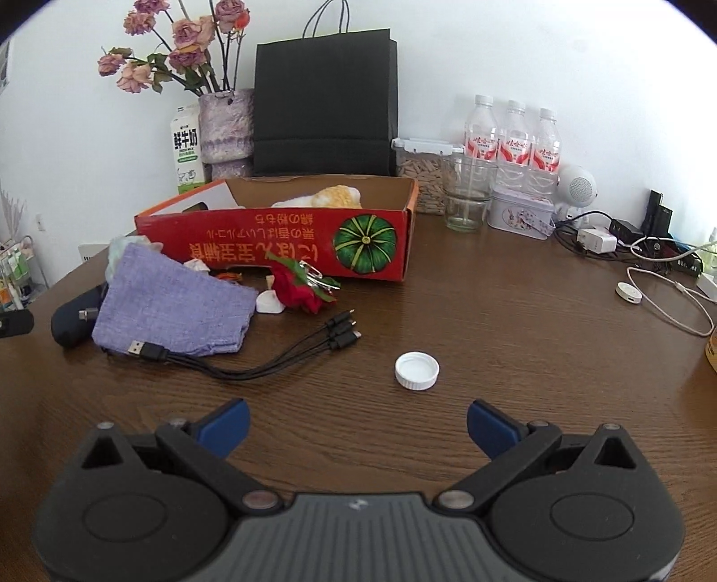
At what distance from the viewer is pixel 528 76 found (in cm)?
43.4

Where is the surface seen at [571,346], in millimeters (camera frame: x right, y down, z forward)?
(191, 21, 258)

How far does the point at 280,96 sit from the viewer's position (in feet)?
1.55

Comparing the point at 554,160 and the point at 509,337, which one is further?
the point at 554,160

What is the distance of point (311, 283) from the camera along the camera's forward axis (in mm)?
282

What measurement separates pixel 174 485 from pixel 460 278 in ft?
1.13

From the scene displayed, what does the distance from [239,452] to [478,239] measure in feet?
1.39

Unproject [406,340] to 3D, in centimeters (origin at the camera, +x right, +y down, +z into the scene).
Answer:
(3.7, 1.4, 26.5)

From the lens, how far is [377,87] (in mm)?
428

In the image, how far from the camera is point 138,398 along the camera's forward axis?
203 mm

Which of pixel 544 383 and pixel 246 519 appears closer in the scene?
pixel 246 519

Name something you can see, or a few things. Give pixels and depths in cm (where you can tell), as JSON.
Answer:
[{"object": "black paper bag", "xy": [324, 103], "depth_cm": 46.9}, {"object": "black multi-plug cable", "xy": [343, 340]}, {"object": "red flower", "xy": [297, 288], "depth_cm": 26.8}, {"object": "white cap", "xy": [416, 369], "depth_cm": 22.6}, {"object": "purple cloth", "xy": [175, 305], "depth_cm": 26.5}, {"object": "glass", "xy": [468, 192]}]

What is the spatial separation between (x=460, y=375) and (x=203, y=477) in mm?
202

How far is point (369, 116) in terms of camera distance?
0.46 metres

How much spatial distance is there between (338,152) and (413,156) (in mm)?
128

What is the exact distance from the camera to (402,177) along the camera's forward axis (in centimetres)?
46.5

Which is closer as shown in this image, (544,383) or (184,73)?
(544,383)

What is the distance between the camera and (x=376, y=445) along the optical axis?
0.607 ft
